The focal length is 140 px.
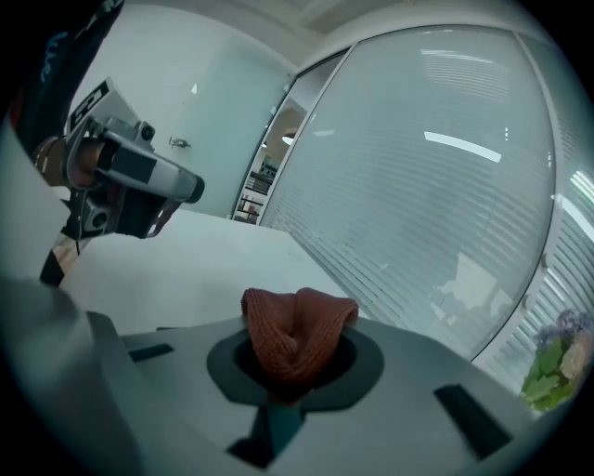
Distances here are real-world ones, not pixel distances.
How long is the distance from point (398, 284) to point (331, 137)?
640 millimetres

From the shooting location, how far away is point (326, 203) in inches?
20.88

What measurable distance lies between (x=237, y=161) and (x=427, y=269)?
5.735 ft

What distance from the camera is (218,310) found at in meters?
0.179

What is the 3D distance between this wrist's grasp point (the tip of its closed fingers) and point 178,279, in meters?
0.210

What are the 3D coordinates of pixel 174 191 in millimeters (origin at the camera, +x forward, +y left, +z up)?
(87, 100, 36)

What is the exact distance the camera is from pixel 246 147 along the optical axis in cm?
133.9

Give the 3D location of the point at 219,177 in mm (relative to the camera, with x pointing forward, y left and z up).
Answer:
(1353, 884, 653)

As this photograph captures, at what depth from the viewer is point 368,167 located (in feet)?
1.367

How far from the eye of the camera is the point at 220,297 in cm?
20.3

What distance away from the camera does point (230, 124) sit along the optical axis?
1.124 metres

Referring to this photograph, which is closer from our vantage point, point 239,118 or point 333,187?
point 333,187

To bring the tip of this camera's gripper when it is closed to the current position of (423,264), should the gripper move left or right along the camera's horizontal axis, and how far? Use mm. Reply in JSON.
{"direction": "right", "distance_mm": 300}

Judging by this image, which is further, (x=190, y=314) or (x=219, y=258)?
(x=219, y=258)

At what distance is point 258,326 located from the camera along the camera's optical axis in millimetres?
68

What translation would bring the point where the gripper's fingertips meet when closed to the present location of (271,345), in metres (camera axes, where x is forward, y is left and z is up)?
(-0.045, 0.008, -0.004)

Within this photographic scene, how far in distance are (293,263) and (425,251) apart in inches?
14.06

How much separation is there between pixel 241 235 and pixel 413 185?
53.0 cm

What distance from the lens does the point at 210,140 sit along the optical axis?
1.114 m

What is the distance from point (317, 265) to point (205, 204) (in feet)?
5.046

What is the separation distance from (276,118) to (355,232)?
5.485 feet

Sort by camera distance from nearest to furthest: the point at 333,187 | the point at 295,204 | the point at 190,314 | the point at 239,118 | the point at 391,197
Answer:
the point at 190,314 < the point at 391,197 < the point at 333,187 < the point at 295,204 < the point at 239,118

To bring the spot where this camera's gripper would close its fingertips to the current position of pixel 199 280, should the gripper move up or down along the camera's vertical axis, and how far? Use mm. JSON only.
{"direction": "down", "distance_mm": 24}

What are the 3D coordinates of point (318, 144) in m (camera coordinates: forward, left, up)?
(0.612, -0.094, 0.450)

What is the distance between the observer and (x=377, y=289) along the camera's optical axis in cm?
33.8

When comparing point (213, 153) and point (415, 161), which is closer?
point (415, 161)

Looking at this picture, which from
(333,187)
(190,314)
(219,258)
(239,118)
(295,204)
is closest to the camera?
(190,314)
